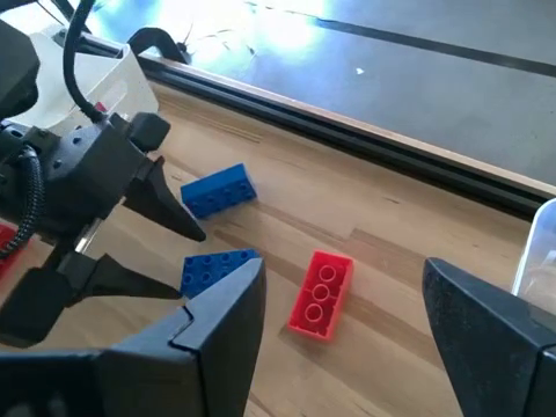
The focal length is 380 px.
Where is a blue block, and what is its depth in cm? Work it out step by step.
Pixel: (221, 190)
Edges: (210, 175), (223, 209)
Span in the image = sqrt((223 - 210)^2 + (209 - 175)^2) = 36 px
Real span ≈ 3.5 cm
Distance from the camera = focal length * real span / span in the image = 380 * 3.5 / 36 = 36.9 cm
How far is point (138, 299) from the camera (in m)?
0.333
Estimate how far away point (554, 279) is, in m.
0.281
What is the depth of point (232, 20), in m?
2.274
